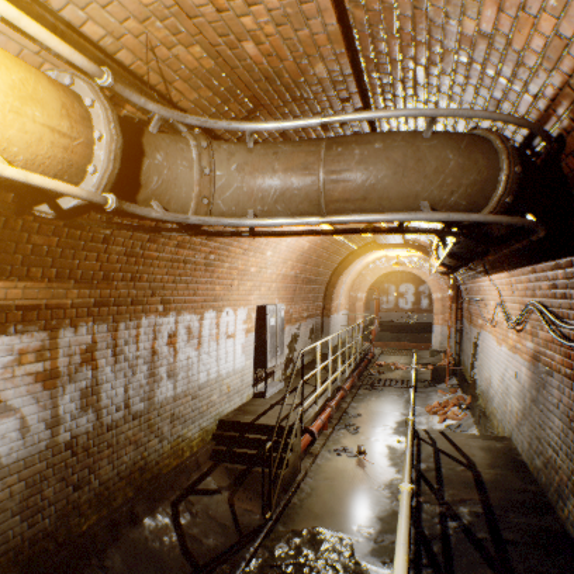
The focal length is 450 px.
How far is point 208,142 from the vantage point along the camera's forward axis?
254 centimetres

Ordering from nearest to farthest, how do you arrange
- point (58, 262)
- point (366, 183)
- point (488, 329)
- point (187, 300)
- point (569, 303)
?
1. point (366, 183)
2. point (58, 262)
3. point (569, 303)
4. point (187, 300)
5. point (488, 329)

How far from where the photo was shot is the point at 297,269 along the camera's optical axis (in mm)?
11338

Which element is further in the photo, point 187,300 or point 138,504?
point 187,300

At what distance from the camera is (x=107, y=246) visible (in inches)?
176

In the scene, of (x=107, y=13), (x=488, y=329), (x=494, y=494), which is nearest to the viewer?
(x=107, y=13)

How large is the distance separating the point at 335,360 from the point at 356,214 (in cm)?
1233

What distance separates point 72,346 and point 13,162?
304 centimetres

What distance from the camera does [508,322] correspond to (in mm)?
7086

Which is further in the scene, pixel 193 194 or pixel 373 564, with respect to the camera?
pixel 373 564

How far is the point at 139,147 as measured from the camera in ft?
7.21

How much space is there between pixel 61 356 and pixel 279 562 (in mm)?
3346

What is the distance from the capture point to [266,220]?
2.51m

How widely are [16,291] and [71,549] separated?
2.52 meters

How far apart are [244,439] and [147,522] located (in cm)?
238

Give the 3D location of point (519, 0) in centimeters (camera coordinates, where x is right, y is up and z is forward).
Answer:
(104, 126, 227)

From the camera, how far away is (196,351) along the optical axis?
6734 mm

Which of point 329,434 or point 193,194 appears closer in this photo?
point 193,194

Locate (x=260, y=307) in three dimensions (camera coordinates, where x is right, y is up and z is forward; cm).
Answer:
(-55, -47, 916)

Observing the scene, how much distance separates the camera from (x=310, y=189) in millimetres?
2508

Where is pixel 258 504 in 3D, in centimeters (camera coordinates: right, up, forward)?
(-41, -310, 602)

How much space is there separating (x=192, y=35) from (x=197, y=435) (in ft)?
17.8

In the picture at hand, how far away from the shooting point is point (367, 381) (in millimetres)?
15885
